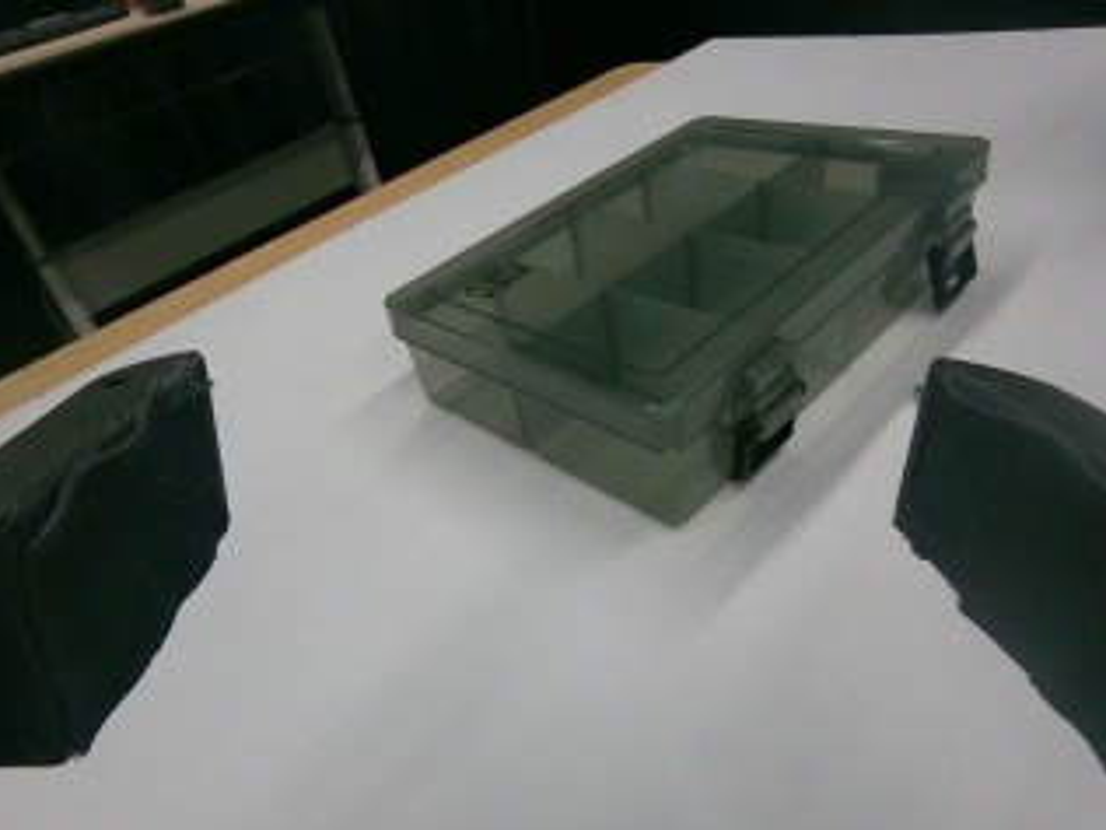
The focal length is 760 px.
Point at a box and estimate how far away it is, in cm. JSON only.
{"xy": [635, 334], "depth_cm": 25.7}
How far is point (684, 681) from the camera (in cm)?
18.6
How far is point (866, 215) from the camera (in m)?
0.261
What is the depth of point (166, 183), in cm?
167.7
